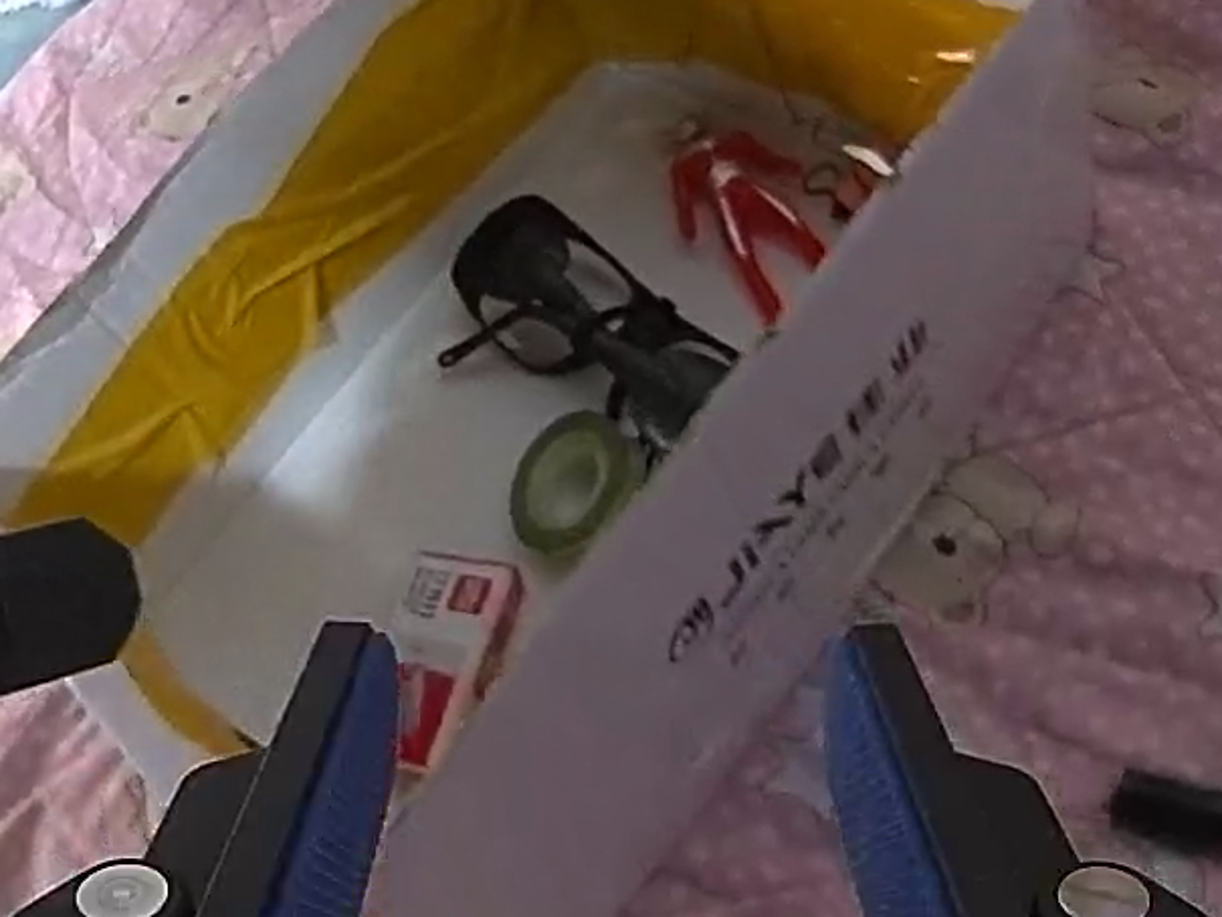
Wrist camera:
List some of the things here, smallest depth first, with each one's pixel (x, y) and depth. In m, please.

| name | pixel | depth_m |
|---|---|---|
| red and white box | [453, 623] | 0.376 |
| green tape roll | [572, 479] | 0.400 |
| black glasses | [538, 289] | 0.433 |
| red pliers | [726, 176] | 0.445 |

